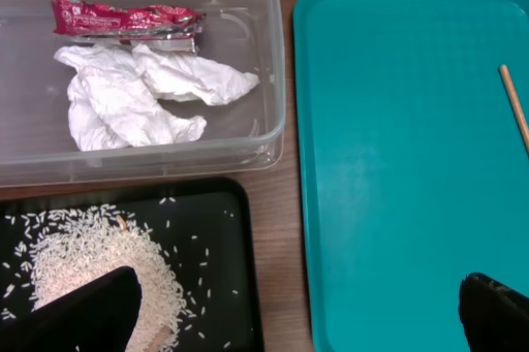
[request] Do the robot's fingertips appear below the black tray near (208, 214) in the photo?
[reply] yes
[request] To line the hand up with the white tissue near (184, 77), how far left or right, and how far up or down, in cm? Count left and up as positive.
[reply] +10.4, +1.2
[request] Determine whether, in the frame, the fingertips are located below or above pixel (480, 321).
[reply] above
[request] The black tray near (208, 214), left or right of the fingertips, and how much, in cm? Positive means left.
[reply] +9.0
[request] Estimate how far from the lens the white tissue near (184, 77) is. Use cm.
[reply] 29.9
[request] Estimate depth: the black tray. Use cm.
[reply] 32.3
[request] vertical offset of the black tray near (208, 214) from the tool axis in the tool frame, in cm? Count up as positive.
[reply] -11.1
